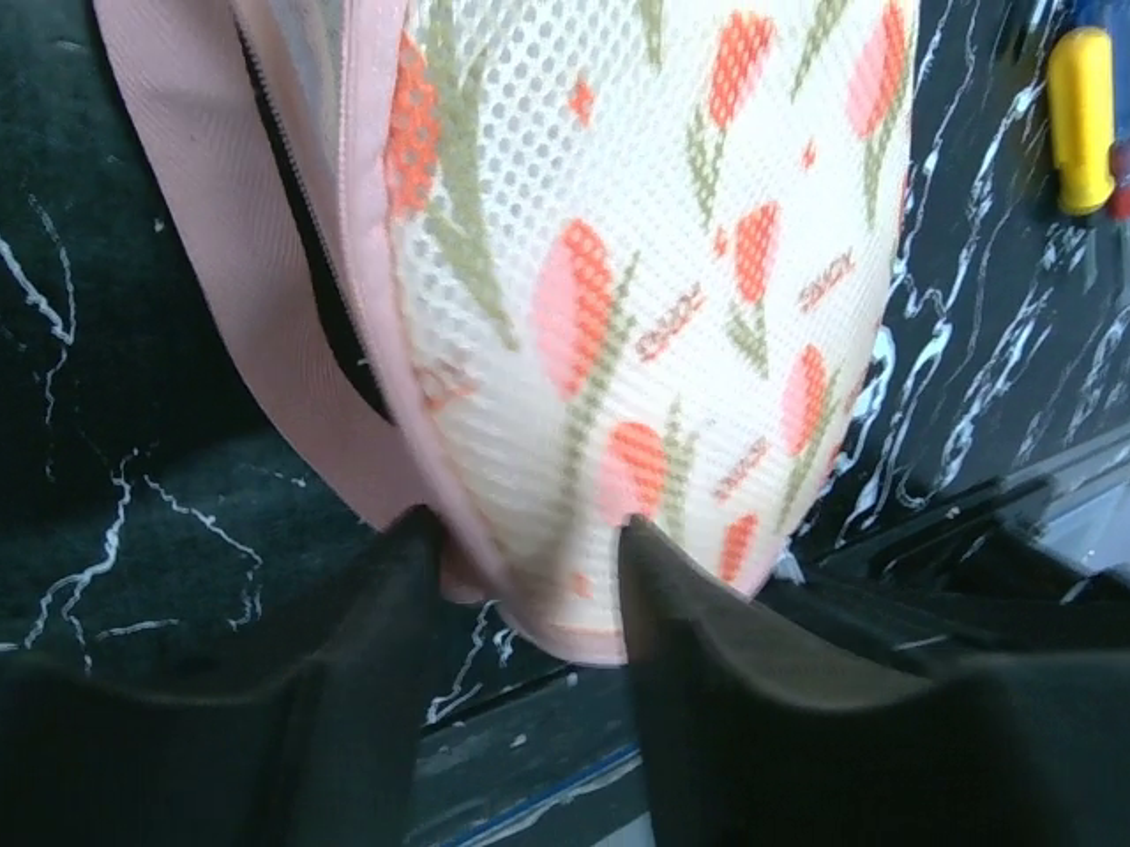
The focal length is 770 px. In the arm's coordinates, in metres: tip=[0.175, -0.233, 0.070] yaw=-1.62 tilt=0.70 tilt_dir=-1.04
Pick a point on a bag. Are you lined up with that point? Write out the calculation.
Bag: pixel (599, 175)
Where the gripper would land if lowered straight down: (524, 521)
Error right in the picture ≈ 0.016 m
Error up in the picture ≈ 0.063 m
Picture right, in the arm's axes = (cos(yaw), sin(yaw)) = (cos(-1.62), sin(-1.62)) = (-0.049, -0.999)
Picture up, in the arm's axes = (-sin(yaw), cos(yaw)) = (0.999, -0.049)
Move = error right × picture right + error up × picture up = 0.016 × (-0.049, -0.999) + 0.063 × (0.999, -0.049) = (0.062, -0.019) m
Goal = tip + move = (0.175, -0.233) + (0.062, -0.019) = (0.237, -0.252) m
Distance to move = √(0.062² + (-0.019)²) = 0.065 m
Lined up (within 0.02 m)? 0.065 ≥ 0.02, so no
